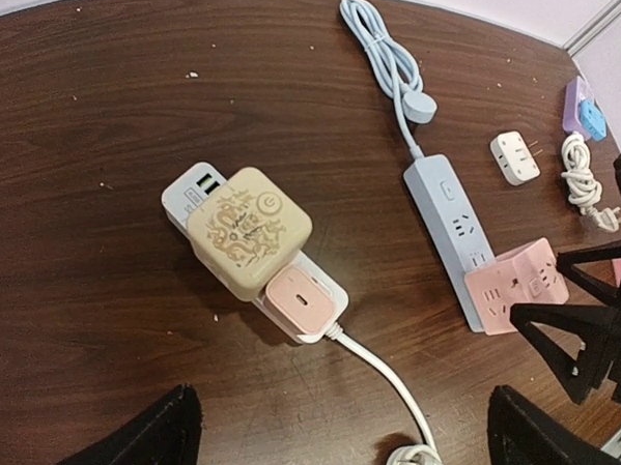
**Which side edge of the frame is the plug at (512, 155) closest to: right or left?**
Right

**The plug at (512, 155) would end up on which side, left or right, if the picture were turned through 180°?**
Left

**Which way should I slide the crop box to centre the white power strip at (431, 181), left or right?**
Right

